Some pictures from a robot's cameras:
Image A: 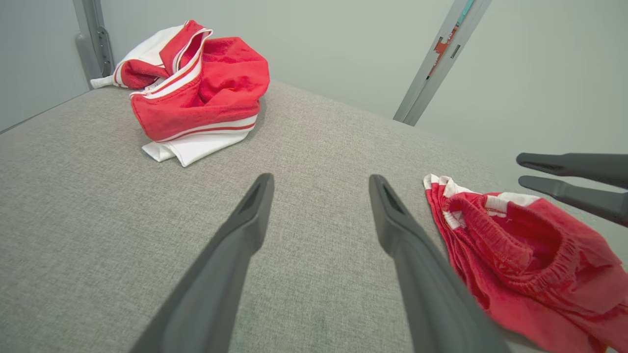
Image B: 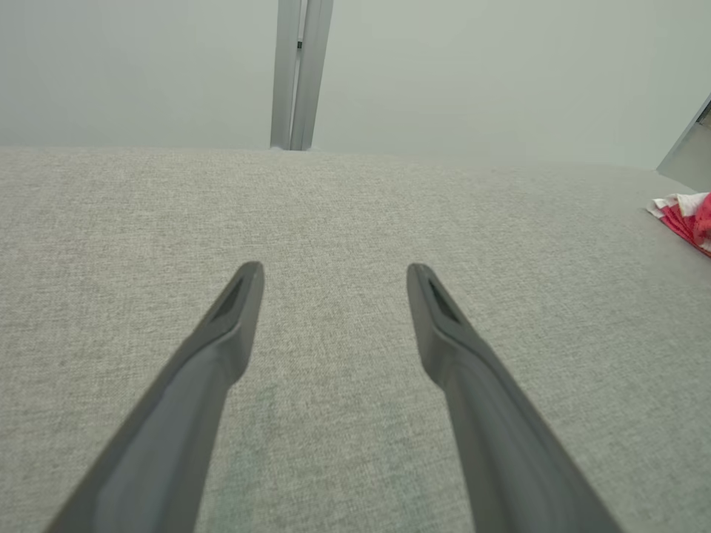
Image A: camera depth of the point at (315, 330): 15.5 cm
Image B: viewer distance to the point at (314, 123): 61.0 cm
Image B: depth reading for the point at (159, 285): 16.1 cm
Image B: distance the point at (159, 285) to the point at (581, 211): 34.0 cm
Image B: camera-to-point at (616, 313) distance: 22.1 cm
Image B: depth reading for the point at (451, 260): 22.4 cm
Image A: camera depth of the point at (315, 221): 21.2 cm
